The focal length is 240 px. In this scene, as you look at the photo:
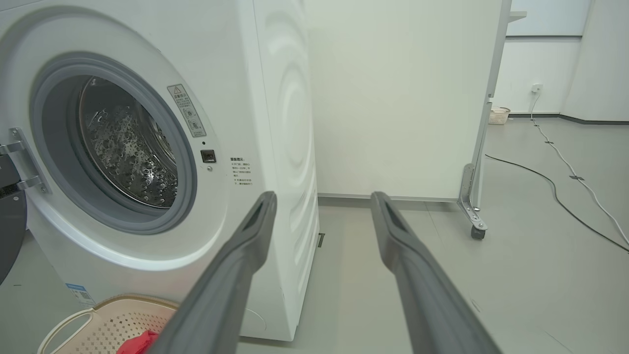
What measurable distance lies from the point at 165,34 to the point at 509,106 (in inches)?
125.98

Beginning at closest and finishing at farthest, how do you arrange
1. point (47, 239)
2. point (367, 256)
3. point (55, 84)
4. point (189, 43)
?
1. point (189, 43)
2. point (55, 84)
3. point (47, 239)
4. point (367, 256)

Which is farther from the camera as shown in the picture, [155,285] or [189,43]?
[155,285]

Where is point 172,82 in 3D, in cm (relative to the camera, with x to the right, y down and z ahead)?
(-19.7, -13.0, 33.1)

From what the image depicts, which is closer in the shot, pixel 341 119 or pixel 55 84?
pixel 55 84

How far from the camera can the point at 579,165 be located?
4.391 feet

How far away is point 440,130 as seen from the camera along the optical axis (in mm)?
852

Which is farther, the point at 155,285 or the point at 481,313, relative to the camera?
the point at 481,313

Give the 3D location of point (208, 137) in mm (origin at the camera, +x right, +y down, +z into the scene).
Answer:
(-157, -57, 359)

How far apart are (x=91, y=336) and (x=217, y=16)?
25.89 inches

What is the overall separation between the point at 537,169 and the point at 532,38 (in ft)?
5.601

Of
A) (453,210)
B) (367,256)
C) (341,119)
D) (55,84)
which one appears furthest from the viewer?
(453,210)

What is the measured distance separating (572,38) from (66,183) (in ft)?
11.763

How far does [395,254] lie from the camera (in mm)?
79

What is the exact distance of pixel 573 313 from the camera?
569 millimetres

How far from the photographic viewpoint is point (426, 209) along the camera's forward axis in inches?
41.29

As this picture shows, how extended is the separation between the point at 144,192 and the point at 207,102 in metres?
0.348

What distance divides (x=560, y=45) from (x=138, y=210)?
3424 mm

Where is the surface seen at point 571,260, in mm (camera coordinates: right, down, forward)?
(830, 270, 730)

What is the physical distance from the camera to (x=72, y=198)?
448mm

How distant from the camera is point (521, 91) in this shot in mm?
2402

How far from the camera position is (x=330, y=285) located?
0.696 m

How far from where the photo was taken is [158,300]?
19.60 inches
